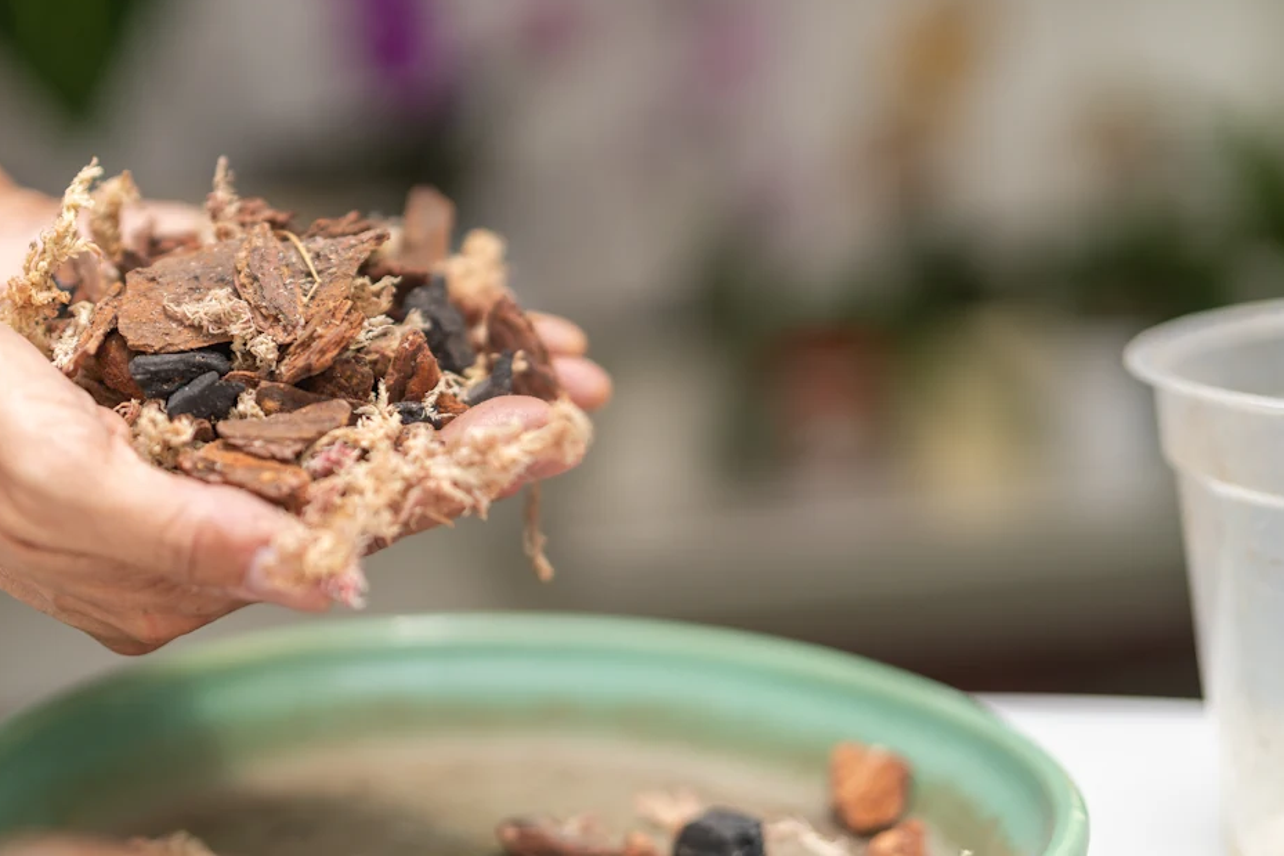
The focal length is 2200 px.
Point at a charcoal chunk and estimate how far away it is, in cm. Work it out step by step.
Location: (177, 368)
Edge pixels: (130, 376), (231, 360)
Span in the image = √((231 - 130)² + (376 - 360)²) = 102 px
Actual span ≈ 2.1 cm
Depth = focal length · actual span / span in the image = 2200 · 2.1 / 102 = 45.3 cm
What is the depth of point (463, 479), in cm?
41.8
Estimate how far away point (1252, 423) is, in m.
0.425
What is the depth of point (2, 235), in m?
0.524
